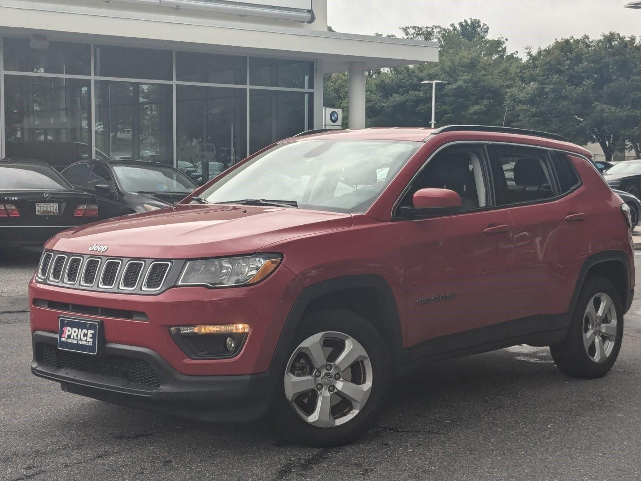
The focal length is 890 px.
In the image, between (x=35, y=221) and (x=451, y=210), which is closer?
(x=451, y=210)

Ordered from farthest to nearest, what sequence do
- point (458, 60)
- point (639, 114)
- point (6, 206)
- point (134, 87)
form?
point (458, 60) > point (639, 114) > point (134, 87) > point (6, 206)

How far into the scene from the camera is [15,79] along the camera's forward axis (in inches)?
757

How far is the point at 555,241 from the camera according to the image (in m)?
5.86

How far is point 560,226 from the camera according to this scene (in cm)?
593

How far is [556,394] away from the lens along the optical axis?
5804 mm

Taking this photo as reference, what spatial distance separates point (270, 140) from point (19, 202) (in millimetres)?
11215

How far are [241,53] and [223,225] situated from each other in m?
18.0

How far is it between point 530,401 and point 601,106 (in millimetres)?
52593

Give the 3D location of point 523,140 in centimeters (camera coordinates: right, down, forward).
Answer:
(139, -68, 606)

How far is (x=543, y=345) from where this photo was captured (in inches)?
234

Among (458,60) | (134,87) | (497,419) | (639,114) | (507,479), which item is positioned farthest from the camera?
(458,60)

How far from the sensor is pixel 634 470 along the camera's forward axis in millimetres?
4296

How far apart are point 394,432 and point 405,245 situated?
1030mm

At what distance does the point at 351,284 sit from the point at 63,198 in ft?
28.6

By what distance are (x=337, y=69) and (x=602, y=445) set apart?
21.8m

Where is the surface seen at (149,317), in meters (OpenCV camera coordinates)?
(-0.79, 0.36, 4.11)

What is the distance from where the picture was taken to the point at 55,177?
1336cm

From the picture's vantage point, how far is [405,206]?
498 centimetres

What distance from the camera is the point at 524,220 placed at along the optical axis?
566 centimetres

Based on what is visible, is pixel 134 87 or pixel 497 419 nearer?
pixel 497 419

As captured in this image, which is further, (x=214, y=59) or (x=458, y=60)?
(x=458, y=60)

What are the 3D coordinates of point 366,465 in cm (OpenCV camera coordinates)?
(22, 110, 431)
